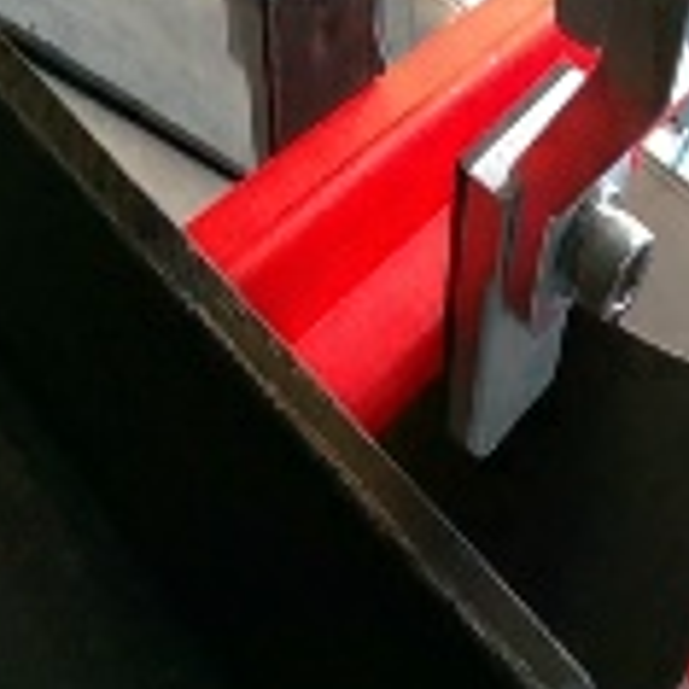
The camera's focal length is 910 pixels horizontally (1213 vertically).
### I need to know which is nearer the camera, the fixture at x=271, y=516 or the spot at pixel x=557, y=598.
the fixture at x=271, y=516

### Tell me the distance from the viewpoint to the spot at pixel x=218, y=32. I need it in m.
approx. 0.462 m

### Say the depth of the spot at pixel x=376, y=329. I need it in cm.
approx. 13.2 cm

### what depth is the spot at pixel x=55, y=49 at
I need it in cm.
approx. 35.7 cm

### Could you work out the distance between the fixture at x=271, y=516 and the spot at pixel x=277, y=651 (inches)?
approx. 0.6 in

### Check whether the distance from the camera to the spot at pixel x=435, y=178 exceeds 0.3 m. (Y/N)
N

